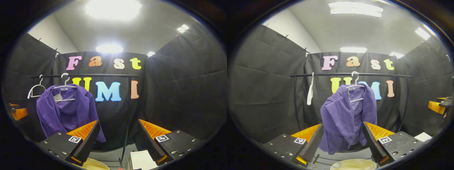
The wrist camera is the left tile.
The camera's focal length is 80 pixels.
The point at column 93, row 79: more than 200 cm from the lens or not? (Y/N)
N
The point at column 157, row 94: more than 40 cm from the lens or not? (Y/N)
Y
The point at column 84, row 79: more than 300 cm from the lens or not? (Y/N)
N
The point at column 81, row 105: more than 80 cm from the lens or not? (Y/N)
N
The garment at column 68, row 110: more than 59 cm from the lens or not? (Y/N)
N
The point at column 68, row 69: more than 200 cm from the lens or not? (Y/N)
N
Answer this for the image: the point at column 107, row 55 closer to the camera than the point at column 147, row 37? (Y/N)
Y
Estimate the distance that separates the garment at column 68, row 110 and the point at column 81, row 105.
I get 10.8 cm.
